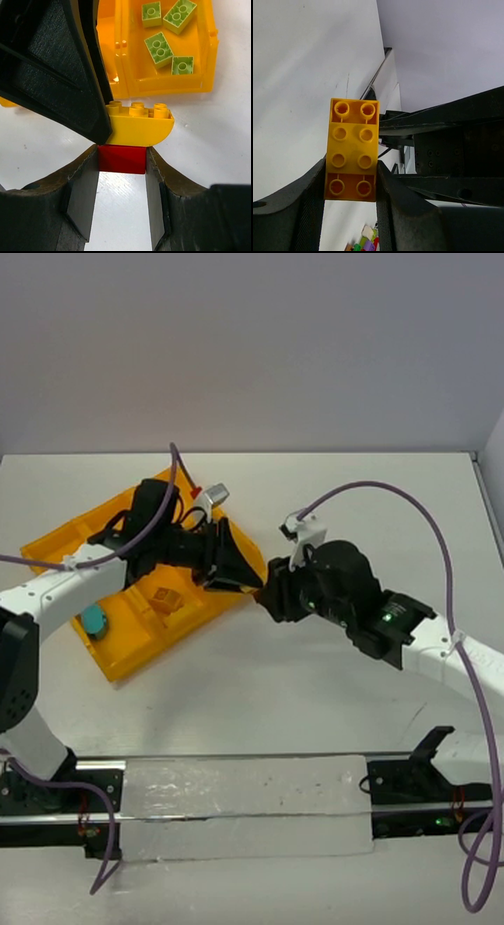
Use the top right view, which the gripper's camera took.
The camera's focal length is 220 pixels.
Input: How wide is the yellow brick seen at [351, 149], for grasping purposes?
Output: About 3.0 centimetres
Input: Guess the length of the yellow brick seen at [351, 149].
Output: About 6.0 centimetres
